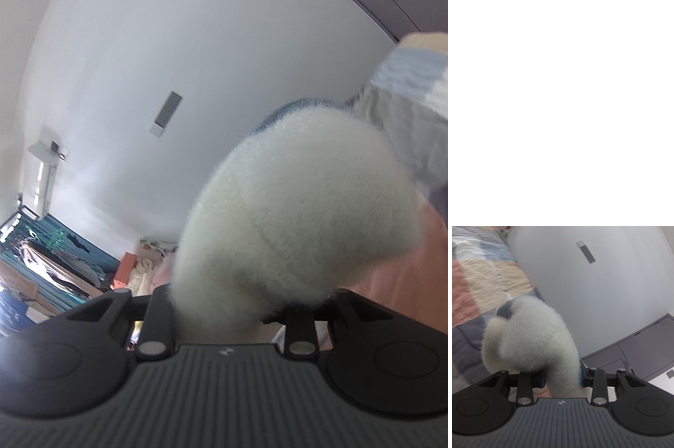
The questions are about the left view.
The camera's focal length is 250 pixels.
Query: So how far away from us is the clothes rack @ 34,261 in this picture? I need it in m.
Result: approx. 1.665 m
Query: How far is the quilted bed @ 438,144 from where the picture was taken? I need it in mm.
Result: approx. 270 mm
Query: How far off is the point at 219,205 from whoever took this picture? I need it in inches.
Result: approx. 2.9 in
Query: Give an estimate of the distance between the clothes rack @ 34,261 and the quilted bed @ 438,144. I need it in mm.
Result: approx. 2389 mm
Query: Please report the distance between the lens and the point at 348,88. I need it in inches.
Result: approx. 51.1 in
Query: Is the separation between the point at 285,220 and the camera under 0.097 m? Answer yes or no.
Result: yes
